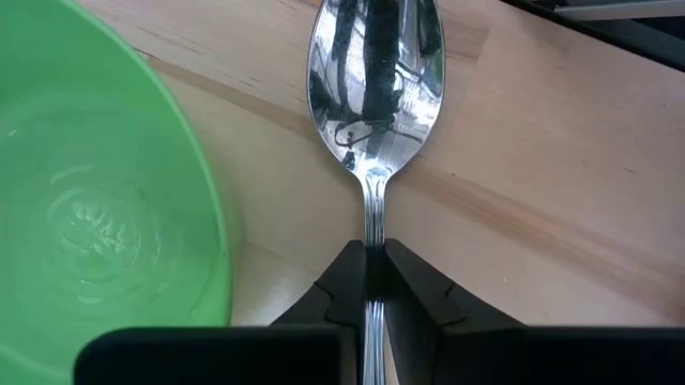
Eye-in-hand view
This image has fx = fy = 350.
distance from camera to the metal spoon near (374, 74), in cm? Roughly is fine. 10 cm
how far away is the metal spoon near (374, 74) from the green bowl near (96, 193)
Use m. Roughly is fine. 0.09 m
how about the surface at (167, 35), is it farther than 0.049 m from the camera yes
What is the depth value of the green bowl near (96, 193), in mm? 106 mm
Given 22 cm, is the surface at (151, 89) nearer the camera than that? yes
